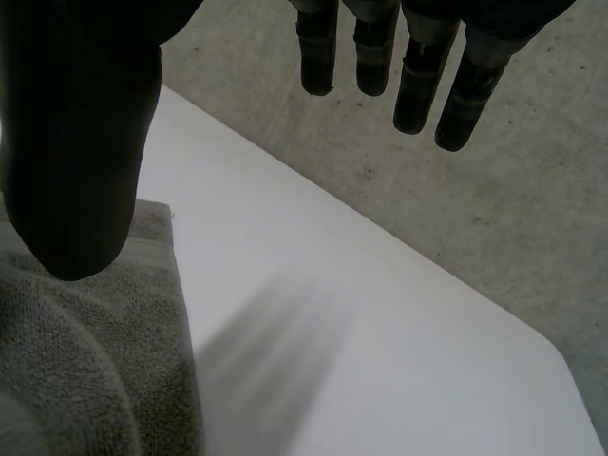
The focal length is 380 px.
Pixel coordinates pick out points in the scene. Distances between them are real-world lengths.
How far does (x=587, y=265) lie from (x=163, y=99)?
80.1 cm

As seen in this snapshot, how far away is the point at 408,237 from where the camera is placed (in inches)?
27.31

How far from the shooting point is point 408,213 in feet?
2.23

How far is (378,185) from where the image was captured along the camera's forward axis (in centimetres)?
68.7

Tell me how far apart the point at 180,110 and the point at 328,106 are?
28.4cm

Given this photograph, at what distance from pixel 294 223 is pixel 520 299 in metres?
0.43

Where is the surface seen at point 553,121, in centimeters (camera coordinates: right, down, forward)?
(38.2, -15.7, 56.0)

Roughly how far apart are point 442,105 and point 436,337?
36.7 cm

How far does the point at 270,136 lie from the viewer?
0.74 m

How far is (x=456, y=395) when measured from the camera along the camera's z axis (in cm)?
40.5

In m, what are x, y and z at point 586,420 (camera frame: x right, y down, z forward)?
(0.377, 0.258, 0.490)

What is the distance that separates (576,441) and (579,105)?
0.45 metres

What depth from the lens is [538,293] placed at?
63.8cm

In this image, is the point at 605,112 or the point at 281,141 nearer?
the point at 605,112

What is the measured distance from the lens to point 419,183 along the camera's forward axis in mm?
659

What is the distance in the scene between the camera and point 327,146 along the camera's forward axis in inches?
27.64

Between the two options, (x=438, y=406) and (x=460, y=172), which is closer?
(x=438, y=406)

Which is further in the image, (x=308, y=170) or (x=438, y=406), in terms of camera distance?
(x=308, y=170)

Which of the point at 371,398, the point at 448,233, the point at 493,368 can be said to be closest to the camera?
the point at 371,398

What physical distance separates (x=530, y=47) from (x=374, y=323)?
1.517ft

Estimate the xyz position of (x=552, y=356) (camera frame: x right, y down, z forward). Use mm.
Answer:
(406, 213, 598)

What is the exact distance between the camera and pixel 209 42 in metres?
0.73

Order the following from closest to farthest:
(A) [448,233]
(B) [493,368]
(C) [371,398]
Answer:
(C) [371,398], (B) [493,368], (A) [448,233]
